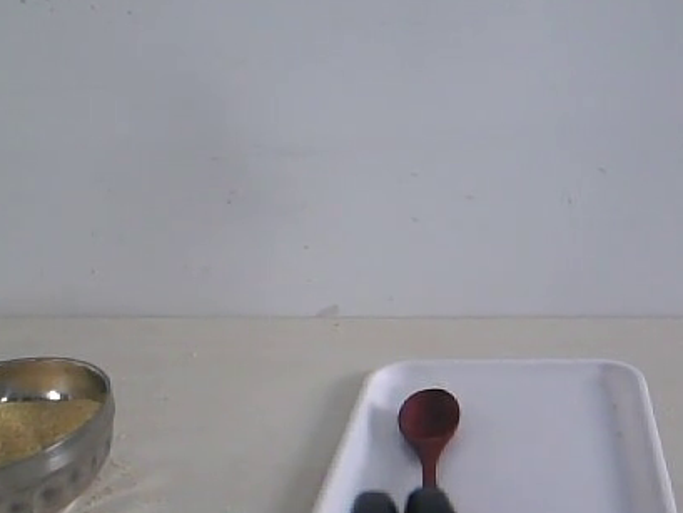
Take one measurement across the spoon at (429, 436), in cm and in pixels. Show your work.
True size ~ 3.3 cm
Edges: (400, 426), (447, 443)
Size in the image = sqrt((447 - 400)**2 + (443 - 426)**2) = 50 px
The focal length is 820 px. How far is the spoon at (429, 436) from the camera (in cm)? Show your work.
Distance = focal length * true size / size in the image = 820 * 3.3 / 50 = 54.1 cm
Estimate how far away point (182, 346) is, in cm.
70.0
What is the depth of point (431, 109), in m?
0.62
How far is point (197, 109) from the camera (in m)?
0.65
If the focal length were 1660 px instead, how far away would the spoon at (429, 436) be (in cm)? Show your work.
Distance = focal length * true size / size in the image = 1660 * 3.3 / 50 = 109.6 cm
